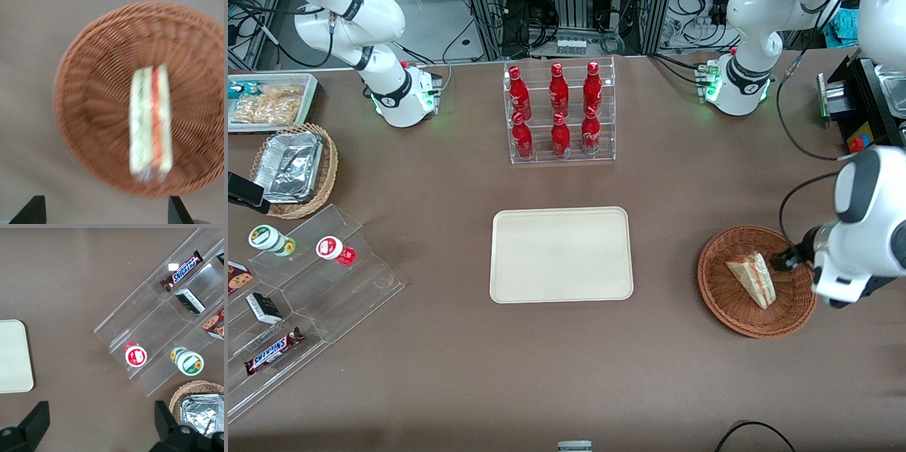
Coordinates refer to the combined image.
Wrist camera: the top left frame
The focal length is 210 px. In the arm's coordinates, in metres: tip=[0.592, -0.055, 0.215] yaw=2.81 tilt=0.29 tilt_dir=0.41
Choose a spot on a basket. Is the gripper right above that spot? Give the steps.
Basket: pixel (85, 91)
Where the gripper would land: (133, 141)
Error right in the image ≈ -0.097 m
Error up in the image ≈ 0.046 m
Image right, in the arm's axes = (cos(yaw), sin(yaw)) = (cos(2.81), sin(2.81)) = (-0.946, 0.326)
Image up, in the arm's axes = (-sin(yaw), cos(yaw)) = (-0.326, -0.946)
Move = error right × image right + error up × image up = -0.097 × (-0.946, 0.326) + 0.046 × (-0.326, -0.946) = (0.077, -0.075) m
New position = tip + move = (0.592, -0.055) + (0.077, -0.075) = (0.669, -0.130) m
Distance to move = √(0.077² + (-0.075)²) = 0.107 m
Lined up (within 0.02 m)? 0.107 ≥ 0.02, so no
